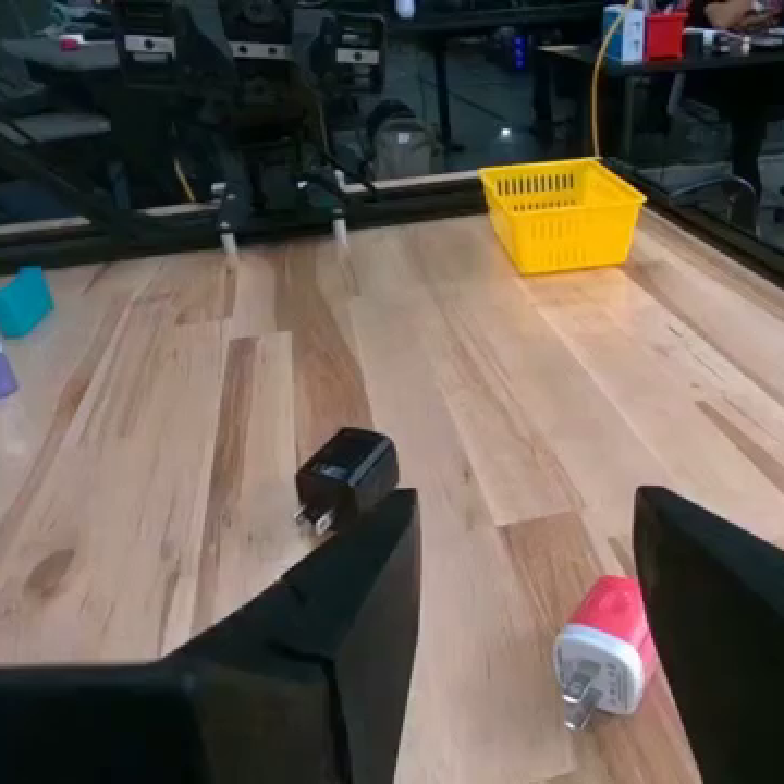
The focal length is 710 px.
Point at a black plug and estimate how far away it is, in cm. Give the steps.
Location: (345, 478)
Edges: (297, 522), (389, 438)
Size in the image = sqrt((389 - 297)^2 + (522 - 438)^2) = 125 px
Actual size: about 5.7 cm
Depth = focal length * actual size / size in the image = 710 * 5.7 / 125 = 32.4 cm
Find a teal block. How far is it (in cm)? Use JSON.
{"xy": [20, 303], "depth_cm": 56.3}
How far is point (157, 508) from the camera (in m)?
0.35
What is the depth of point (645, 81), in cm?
312.1
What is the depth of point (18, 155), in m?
0.68
